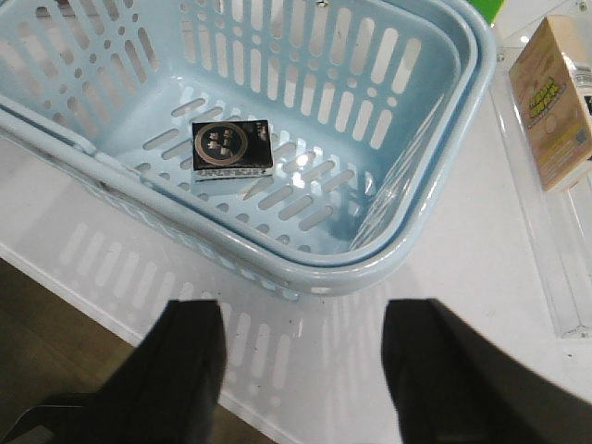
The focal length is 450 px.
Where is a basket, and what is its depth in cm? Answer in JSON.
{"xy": [366, 88], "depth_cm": 38.9}
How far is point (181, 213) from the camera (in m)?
0.234
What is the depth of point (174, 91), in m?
0.484
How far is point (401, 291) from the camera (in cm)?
41.2
